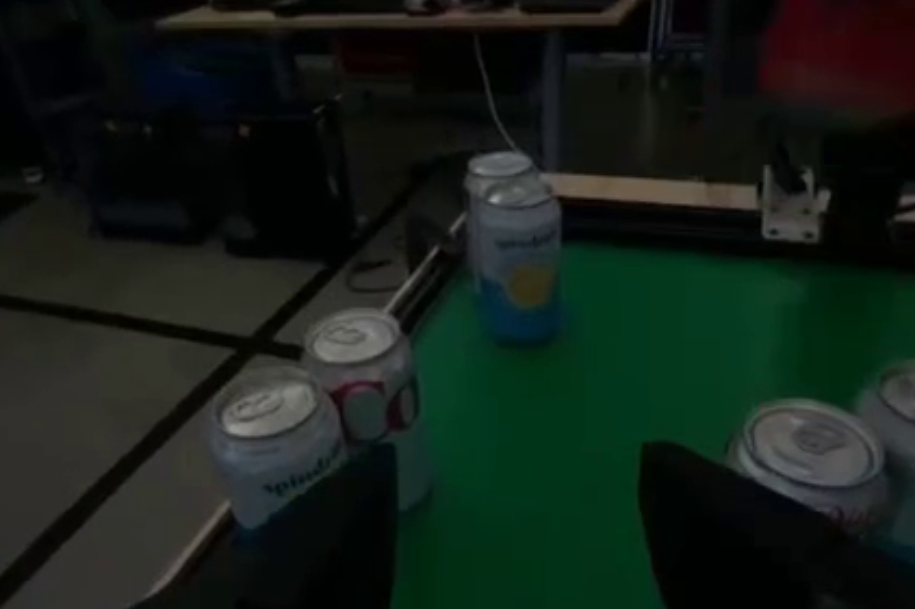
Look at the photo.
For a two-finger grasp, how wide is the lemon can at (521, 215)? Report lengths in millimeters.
63 millimeters
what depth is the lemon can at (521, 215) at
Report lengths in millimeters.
526 millimeters
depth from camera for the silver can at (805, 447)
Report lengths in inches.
11.5 inches
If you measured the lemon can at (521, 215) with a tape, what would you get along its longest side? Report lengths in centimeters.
12.9 centimeters
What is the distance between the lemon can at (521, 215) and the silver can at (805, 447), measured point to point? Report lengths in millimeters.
290 millimeters
